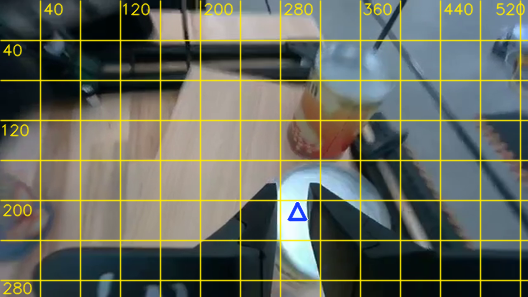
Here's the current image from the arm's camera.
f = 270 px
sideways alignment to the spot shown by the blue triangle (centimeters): right: 0.5
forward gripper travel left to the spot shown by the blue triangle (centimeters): 3.2
